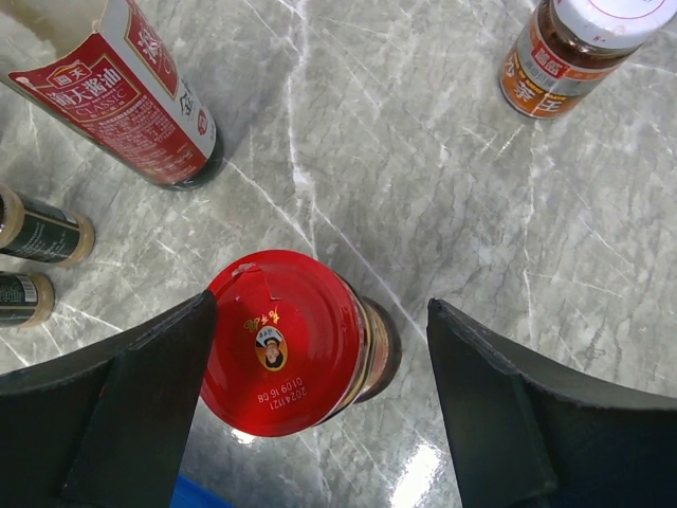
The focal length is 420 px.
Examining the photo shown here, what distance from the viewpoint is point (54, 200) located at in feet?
0.979

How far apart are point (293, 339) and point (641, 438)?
107 mm

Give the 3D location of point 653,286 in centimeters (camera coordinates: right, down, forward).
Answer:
(21.8, 2.0, 28.2)

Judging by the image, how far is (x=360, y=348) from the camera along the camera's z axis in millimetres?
140

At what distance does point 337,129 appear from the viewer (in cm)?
30.2

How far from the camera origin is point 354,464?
0.269 metres

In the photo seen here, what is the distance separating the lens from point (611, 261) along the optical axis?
28.5 cm

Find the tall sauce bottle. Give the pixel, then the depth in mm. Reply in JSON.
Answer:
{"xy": [128, 89], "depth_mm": 179}

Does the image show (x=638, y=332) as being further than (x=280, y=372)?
Yes

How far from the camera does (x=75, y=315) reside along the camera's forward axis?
286 millimetres

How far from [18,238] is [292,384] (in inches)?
7.71

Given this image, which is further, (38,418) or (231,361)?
(231,361)

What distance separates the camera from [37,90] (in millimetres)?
157

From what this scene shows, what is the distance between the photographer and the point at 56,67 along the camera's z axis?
14.8 cm

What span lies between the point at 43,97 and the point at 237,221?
0.144 metres

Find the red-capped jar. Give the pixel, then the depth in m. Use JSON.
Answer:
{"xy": [280, 343], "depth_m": 0.142}

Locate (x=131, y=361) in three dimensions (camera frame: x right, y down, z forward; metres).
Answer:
(-0.045, 0.023, 0.090)

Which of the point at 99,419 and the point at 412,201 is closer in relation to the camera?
the point at 99,419

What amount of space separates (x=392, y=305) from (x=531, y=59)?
0.586ft
